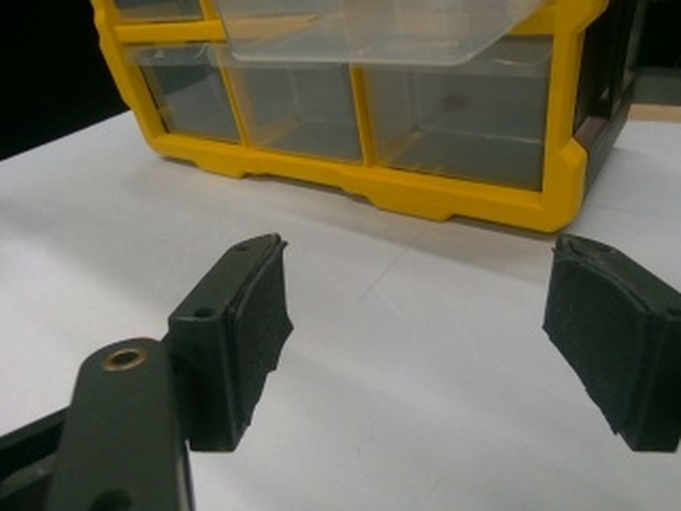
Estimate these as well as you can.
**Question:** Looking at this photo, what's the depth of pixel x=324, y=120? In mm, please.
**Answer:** The depth of pixel x=324, y=120 is 318 millimetres.

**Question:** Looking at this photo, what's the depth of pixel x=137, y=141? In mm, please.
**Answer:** The depth of pixel x=137, y=141 is 526 millimetres.

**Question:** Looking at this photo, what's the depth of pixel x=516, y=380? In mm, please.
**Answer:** The depth of pixel x=516, y=380 is 185 millimetres.

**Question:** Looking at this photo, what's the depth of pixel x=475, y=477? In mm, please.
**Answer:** The depth of pixel x=475, y=477 is 156 millimetres.

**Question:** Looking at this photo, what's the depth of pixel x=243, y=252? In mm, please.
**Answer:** The depth of pixel x=243, y=252 is 97 millimetres.

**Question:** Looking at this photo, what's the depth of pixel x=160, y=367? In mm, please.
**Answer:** The depth of pixel x=160, y=367 is 69 millimetres.

